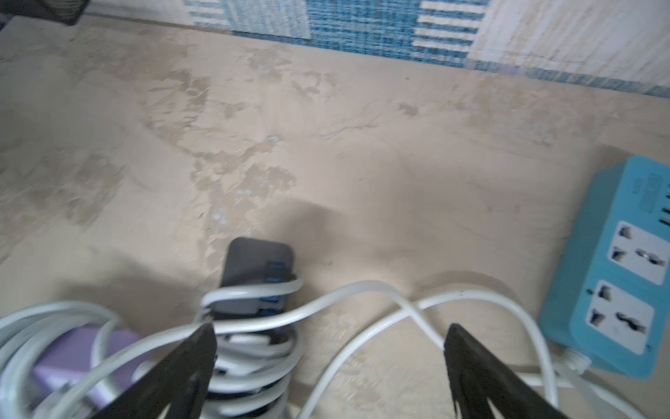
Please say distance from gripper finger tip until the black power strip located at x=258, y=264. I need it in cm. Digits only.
9.8
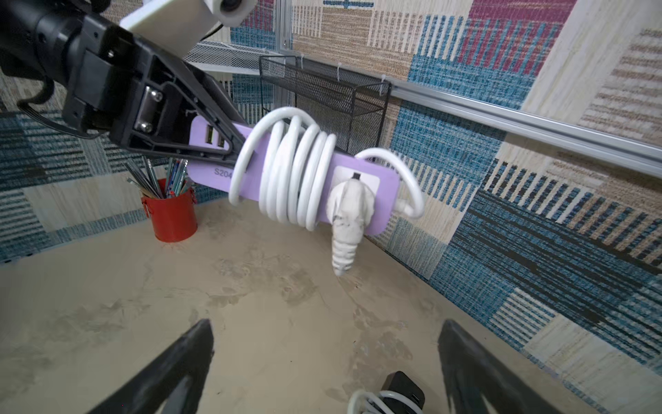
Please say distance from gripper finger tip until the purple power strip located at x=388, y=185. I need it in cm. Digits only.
10.6
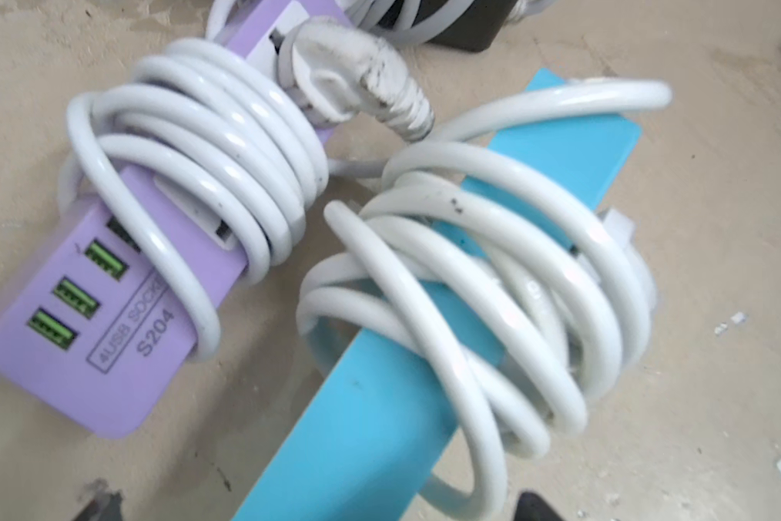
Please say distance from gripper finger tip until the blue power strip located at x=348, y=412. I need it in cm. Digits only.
2.7
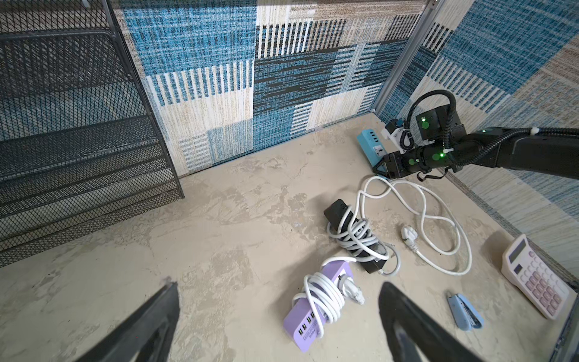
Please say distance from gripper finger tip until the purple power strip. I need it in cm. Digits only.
29.8
